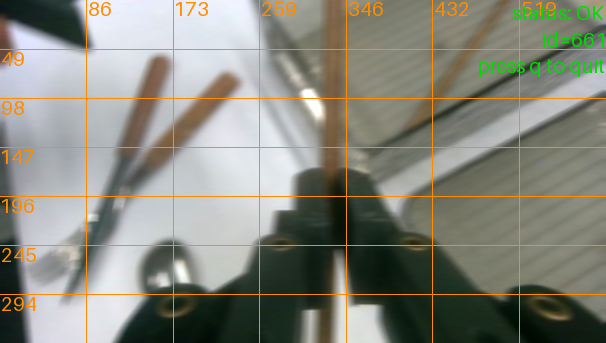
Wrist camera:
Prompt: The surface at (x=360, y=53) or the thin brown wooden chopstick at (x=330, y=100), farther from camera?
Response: The surface at (x=360, y=53) is the more distant one.

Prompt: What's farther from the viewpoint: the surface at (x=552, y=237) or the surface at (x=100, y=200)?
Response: I think the surface at (x=100, y=200).

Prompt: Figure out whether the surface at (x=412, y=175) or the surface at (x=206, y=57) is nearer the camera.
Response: The surface at (x=412, y=175), by the look of it.

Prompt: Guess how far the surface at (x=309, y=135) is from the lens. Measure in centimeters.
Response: It's roughly 24.3 cm from the lens.

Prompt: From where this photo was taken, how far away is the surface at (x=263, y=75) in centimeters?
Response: Depth: 26.6 cm.

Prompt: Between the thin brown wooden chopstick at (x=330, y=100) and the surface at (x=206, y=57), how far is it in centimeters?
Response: It's about 22.9 cm.

